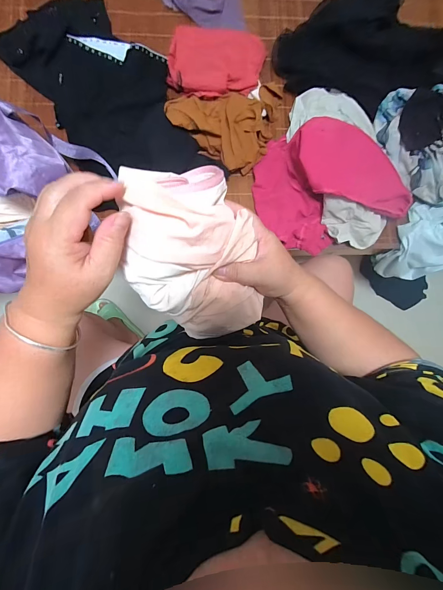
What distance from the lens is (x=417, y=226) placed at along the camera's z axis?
718mm

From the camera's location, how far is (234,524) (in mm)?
175

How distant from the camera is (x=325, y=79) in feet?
2.44

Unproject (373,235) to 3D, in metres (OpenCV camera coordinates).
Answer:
(0.379, -0.149, 0.702)

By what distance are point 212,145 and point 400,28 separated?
0.57 meters

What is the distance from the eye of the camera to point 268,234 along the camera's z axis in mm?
318

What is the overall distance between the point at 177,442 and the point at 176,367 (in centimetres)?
7.8

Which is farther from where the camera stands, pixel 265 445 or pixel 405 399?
pixel 405 399

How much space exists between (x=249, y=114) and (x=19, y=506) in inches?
30.00

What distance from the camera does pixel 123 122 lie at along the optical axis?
704 millimetres

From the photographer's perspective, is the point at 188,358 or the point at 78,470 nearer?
the point at 78,470

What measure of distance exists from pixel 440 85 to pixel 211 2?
2.121 ft

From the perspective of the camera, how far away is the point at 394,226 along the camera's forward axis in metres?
0.73

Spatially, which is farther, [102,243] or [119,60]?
[119,60]

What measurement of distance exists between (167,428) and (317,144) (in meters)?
0.64

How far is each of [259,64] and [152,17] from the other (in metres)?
0.34

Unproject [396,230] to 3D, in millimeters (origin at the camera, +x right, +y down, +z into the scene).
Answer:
(452, -168, 729)

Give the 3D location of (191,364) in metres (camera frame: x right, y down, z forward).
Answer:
(-0.030, 0.068, 0.275)

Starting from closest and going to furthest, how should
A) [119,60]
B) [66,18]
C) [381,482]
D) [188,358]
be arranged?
[381,482] → [188,358] → [119,60] → [66,18]

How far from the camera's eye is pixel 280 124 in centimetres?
76.4

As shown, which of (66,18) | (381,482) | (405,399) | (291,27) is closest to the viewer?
(381,482)

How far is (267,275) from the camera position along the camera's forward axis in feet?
1.00

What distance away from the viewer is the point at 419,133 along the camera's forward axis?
71.1 cm
